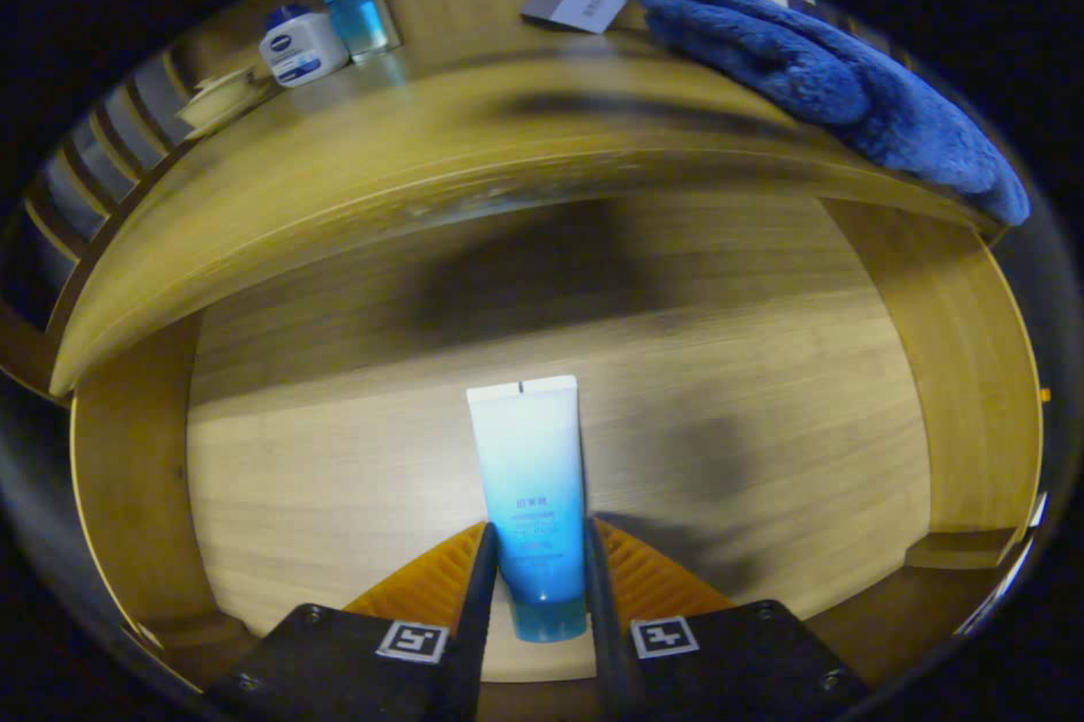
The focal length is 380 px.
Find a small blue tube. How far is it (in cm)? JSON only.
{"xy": [542, 589], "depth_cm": 13.3}
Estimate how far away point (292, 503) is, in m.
0.172
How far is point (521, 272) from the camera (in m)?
0.203
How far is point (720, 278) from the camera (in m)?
0.195
